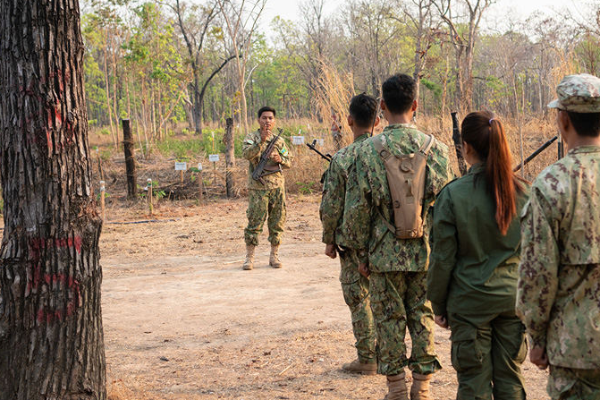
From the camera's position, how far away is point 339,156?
470cm

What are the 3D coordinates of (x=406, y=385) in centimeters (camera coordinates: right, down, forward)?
(64, 110, 426)

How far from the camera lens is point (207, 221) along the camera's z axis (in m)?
13.7

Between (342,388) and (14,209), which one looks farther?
(342,388)

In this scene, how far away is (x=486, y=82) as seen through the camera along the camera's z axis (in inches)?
1699

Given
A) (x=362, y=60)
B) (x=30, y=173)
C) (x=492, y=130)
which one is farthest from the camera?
(x=362, y=60)

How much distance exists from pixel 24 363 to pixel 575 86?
306 centimetres

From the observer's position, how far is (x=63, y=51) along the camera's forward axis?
12.8 ft

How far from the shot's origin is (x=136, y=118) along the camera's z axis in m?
27.2

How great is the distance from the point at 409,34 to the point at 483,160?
46171 mm

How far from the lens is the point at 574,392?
2.50 meters

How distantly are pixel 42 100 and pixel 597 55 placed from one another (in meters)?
15.5

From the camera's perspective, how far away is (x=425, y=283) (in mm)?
4224

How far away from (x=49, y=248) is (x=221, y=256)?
6.54 m

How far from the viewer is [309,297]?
757cm

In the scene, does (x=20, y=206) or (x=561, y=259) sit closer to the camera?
(x=561, y=259)

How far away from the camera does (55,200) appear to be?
3886 millimetres

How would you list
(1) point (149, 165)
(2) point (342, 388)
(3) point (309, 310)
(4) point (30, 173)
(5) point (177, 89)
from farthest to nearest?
(5) point (177, 89) → (1) point (149, 165) → (3) point (309, 310) → (2) point (342, 388) → (4) point (30, 173)

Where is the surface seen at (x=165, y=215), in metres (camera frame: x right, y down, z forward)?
(-2.66, 0.31, 14.84)

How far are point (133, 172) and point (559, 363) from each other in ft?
47.5

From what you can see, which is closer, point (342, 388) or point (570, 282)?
point (570, 282)

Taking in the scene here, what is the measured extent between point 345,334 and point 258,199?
3.38 m

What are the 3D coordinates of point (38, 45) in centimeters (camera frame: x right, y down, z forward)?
(-132, -79, 383)
